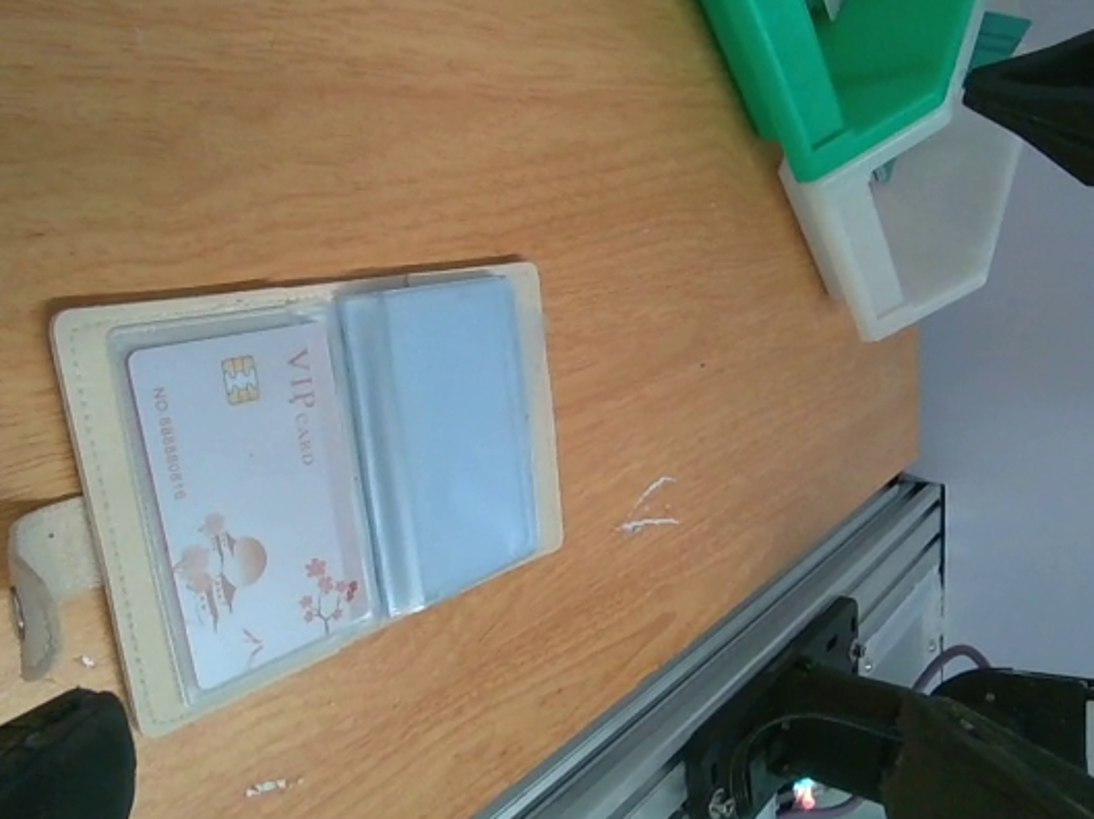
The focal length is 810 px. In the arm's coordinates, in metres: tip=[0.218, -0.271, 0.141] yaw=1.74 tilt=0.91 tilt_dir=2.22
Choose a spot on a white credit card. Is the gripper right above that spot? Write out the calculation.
White credit card: pixel (240, 414)
Where the gripper would land: (77, 568)
Gap right in the picture ~ 0.038 m
Gap up in the picture ~ 0.034 m
Picture right, in the arm's axes = (cos(yaw), sin(yaw)) = (cos(1.74), sin(1.74)) = (-0.168, 0.986)
Picture up, in the arm's axes = (-sin(yaw), cos(yaw)) = (-0.986, -0.168)
Move = gap right * picture right + gap up * picture up = 0.038 * (-0.168, 0.986) + 0.034 * (-0.986, -0.168) = (-0.040, 0.032) m
Target = tip + move = (0.218, -0.271) + (-0.040, 0.032) = (0.178, -0.239) m
Length of the move = sqrt((-0.040)**2 + 0.032**2) = 0.051 m
Lined up (within 0.02 m)? 0.051 >= 0.02, so no
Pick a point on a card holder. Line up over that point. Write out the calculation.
Card holder: pixel (263, 528)
Where the gripper would land: (77, 568)
Gap right in the picture ~ 0.044 m
Gap up in the picture ~ 0.005 m
Picture right, in the arm's axes = (cos(yaw), sin(yaw)) = (cos(1.74), sin(1.74)) = (-0.168, 0.986)
Picture up, in the arm's axes = (-sin(yaw), cos(yaw)) = (-0.986, -0.168)
Move = gap right * picture right + gap up * picture up = 0.044 * (-0.168, 0.986) + 0.005 * (-0.986, -0.168) = (-0.012, 0.043) m
Target = tip + move = (0.218, -0.271) + (-0.012, 0.043) = (0.206, -0.228) m
Length of the move = sqrt((-0.012)**2 + 0.043**2) = 0.045 m
Already lined up (within 0.02 m)? 0.045 >= 0.02, so no
